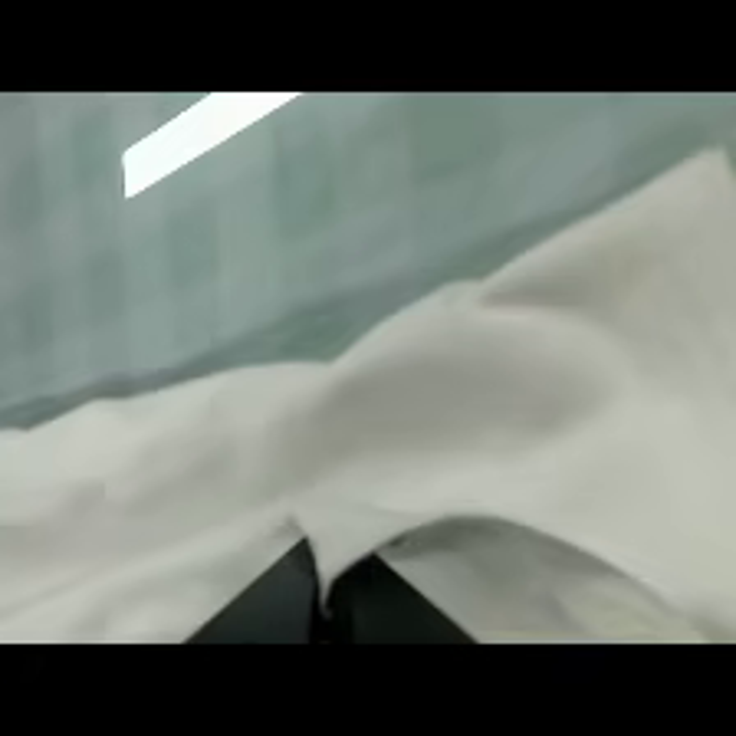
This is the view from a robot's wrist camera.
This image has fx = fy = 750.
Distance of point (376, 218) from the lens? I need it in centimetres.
31.1

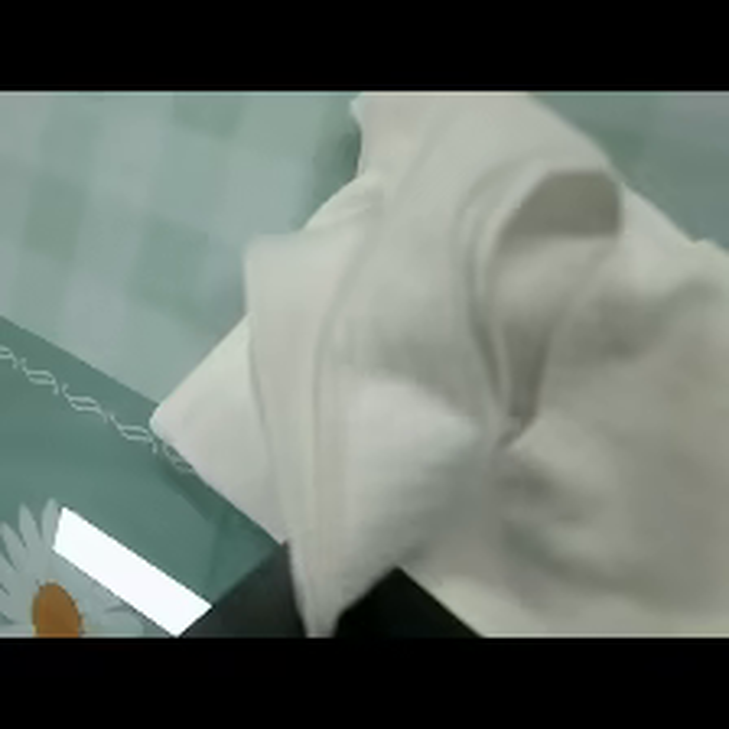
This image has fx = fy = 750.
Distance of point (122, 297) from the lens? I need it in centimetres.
35.3

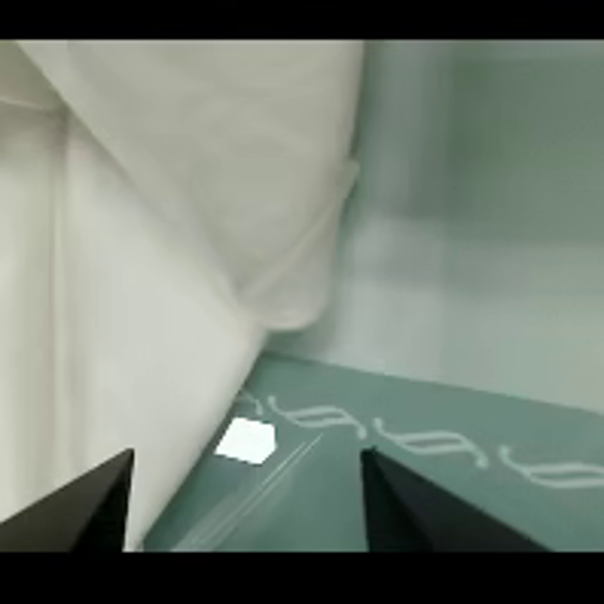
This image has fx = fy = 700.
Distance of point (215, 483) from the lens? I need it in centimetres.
26.0

